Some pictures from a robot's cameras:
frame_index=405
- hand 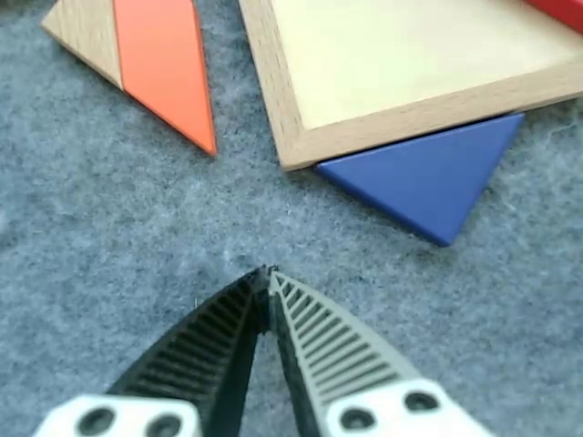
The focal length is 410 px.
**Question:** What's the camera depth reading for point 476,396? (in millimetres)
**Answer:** Approx. 129 millimetres.

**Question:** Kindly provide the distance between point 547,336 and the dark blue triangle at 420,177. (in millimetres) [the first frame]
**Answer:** Approx. 64 millimetres.

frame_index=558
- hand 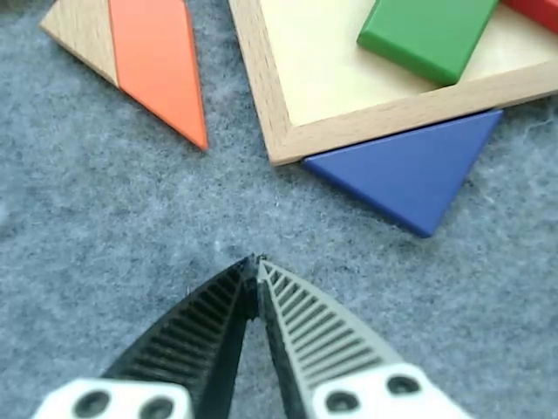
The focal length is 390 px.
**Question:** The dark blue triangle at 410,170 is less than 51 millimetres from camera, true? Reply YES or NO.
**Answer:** NO.

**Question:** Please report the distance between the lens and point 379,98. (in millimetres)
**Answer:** Approx. 132 millimetres.

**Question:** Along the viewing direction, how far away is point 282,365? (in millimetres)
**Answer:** Approx. 91 millimetres.

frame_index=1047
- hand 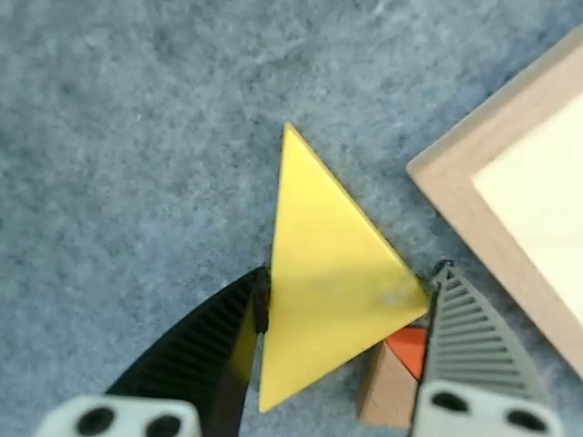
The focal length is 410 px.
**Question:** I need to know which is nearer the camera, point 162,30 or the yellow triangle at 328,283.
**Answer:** Point 162,30.

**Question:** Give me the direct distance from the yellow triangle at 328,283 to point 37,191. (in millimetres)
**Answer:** Approx. 84 millimetres.

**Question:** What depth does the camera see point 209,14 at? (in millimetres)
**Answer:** Approx. 94 millimetres.

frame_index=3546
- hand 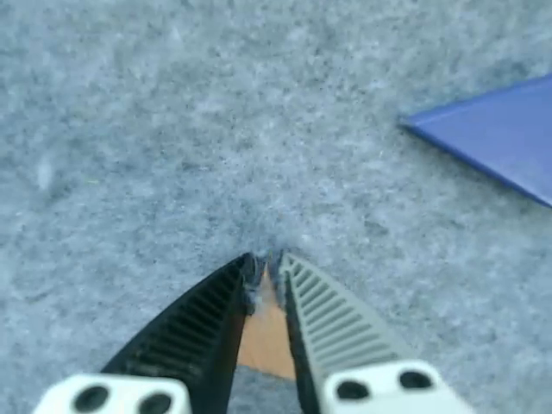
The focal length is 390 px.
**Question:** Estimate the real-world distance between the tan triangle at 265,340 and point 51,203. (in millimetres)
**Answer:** Approx. 78 millimetres.

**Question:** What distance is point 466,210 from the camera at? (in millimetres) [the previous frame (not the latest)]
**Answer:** Approx. 106 millimetres.

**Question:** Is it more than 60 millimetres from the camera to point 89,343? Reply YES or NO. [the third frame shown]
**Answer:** YES.

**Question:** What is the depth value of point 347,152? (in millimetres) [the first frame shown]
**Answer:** Approx. 125 millimetres.

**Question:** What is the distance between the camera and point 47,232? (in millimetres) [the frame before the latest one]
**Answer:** Approx. 118 millimetres.

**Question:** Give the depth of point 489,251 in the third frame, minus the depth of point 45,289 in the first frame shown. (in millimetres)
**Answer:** -22 millimetres.

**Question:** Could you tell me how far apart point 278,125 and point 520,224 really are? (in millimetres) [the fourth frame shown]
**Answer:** Approx. 76 millimetres.

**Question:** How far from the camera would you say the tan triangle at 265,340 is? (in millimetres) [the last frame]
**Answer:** Approx. 130 millimetres.

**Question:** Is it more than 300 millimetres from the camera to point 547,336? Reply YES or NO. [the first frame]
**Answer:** NO.

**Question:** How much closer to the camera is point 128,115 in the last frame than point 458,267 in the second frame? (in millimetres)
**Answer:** 26 millimetres.

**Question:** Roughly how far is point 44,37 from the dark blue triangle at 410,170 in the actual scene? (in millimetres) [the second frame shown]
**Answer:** Approx. 133 millimetres.

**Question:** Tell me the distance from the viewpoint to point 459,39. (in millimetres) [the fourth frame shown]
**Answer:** Approx. 95 millimetres.

